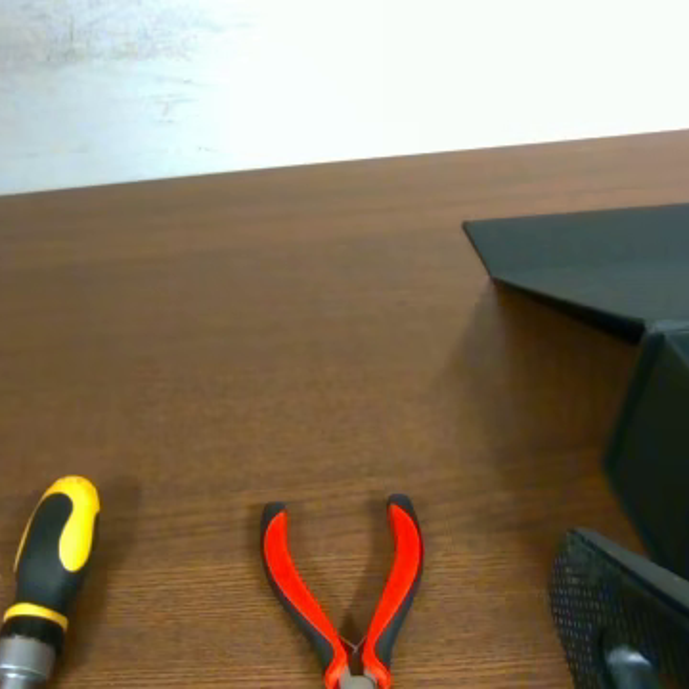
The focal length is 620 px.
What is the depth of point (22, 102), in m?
0.562
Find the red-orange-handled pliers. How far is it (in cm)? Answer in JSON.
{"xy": [291, 592], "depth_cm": 24.4}
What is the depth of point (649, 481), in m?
0.257
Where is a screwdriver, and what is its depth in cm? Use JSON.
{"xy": [58, 536], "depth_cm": 25.3}
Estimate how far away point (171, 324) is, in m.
0.414
